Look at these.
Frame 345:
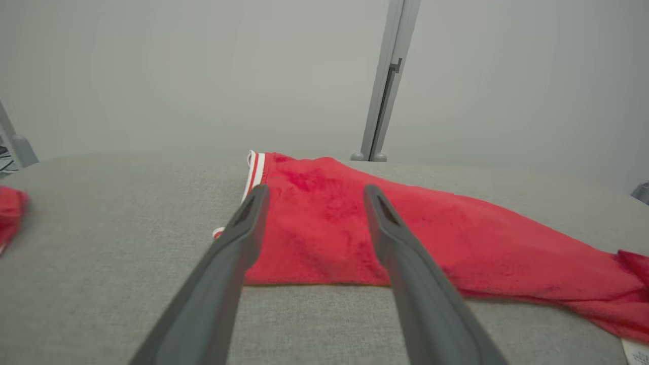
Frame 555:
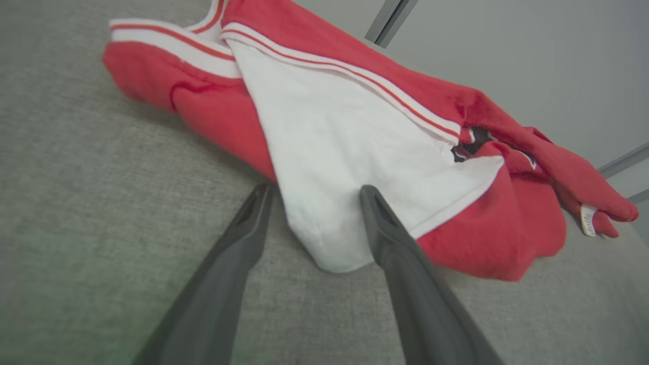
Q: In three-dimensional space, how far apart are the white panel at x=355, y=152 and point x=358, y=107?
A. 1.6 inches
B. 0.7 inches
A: A. 1.6 inches
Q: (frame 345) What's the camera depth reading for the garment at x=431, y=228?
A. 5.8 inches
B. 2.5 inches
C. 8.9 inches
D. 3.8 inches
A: C. 8.9 inches
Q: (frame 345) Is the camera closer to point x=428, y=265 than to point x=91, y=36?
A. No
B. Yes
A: B. Yes
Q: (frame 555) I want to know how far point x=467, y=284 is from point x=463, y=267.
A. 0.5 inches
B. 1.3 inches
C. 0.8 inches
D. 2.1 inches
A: B. 1.3 inches
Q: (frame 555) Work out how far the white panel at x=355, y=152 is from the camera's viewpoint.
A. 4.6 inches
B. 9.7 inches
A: A. 4.6 inches
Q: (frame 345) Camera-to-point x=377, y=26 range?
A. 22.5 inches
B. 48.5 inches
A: A. 22.5 inches
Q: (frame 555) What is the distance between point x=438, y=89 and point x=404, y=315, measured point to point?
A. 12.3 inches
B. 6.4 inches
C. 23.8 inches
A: B. 6.4 inches
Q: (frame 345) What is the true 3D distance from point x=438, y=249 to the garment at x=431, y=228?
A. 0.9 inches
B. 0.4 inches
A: A. 0.9 inches
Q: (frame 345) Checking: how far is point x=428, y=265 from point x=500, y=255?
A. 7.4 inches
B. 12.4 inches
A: A. 7.4 inches
